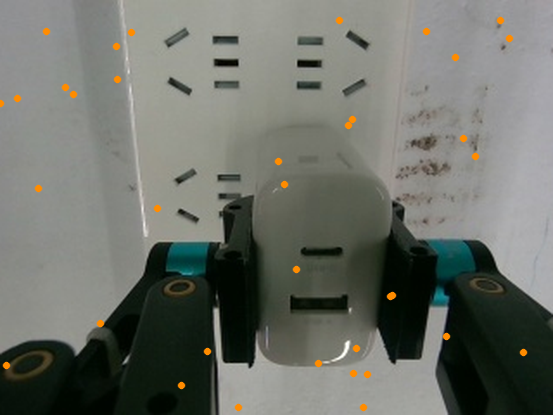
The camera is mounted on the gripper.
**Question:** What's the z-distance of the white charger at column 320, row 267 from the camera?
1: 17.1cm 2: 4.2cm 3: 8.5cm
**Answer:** 3

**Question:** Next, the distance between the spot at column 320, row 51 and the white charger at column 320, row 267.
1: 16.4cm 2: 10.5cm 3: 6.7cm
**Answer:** 3

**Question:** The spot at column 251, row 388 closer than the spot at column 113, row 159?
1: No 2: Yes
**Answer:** 1

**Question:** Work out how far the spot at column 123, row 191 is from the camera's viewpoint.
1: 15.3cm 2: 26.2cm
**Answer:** 1

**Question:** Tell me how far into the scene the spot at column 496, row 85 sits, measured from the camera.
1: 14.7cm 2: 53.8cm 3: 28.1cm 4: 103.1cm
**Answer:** 1

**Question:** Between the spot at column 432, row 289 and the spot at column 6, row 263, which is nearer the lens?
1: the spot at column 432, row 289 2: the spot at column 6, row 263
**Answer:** 1

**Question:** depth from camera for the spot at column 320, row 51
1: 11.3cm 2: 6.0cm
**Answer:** 1

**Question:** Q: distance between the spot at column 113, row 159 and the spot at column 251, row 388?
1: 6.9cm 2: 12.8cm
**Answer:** 2

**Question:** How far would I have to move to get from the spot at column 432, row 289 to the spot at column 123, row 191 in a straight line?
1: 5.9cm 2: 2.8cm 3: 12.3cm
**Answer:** 3

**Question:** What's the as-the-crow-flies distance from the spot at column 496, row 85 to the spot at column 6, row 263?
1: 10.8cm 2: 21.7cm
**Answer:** 2

